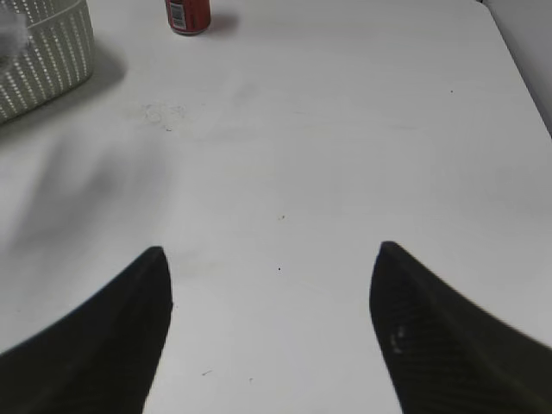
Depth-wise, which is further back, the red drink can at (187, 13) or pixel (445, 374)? the red drink can at (187, 13)
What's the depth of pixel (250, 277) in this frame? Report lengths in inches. approx. 13.8 inches
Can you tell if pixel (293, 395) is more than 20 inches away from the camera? no
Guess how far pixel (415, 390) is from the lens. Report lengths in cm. approx. 9.3 centimeters
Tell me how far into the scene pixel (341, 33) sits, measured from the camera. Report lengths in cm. approx. 57.6 centimeters
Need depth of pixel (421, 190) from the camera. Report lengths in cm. approx. 41.1 centimeters
